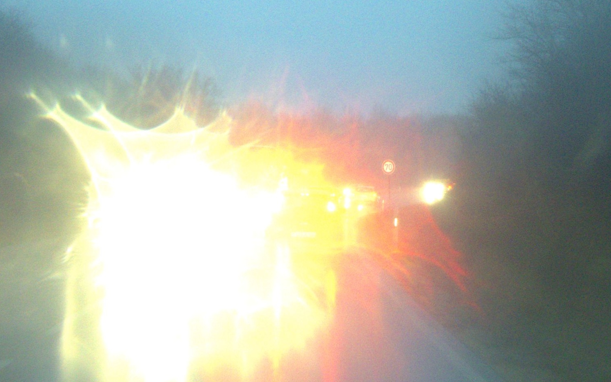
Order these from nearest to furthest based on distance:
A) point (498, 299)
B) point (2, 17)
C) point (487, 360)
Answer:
point (487, 360), point (2, 17), point (498, 299)

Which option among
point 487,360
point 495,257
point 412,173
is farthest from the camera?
point 412,173

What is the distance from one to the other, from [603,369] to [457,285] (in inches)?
411

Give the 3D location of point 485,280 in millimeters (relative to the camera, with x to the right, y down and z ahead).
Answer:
(2822, 1397, 22060)

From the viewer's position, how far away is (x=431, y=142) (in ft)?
240

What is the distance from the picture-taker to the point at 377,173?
7350cm

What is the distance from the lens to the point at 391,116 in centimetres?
7343

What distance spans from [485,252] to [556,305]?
13.1 meters

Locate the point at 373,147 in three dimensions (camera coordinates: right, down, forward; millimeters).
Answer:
(3561, -2254, 73468)

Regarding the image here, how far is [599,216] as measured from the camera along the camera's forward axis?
97.1ft

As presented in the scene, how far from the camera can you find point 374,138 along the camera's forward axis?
7335cm

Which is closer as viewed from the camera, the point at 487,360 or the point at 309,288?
the point at 487,360

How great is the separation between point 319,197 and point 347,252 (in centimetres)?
132

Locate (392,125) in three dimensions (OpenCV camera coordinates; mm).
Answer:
(4519, -3399, 73311)

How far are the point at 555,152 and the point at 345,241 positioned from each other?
11555mm

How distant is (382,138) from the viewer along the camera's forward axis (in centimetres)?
7343

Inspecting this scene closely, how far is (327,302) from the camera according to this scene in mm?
28501

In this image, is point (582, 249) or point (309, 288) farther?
point (582, 249)

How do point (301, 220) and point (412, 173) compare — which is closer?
point (301, 220)

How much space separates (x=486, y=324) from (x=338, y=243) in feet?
41.1

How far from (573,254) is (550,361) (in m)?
21.9

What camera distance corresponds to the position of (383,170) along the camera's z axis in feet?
241

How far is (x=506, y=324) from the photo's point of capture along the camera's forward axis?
635 inches
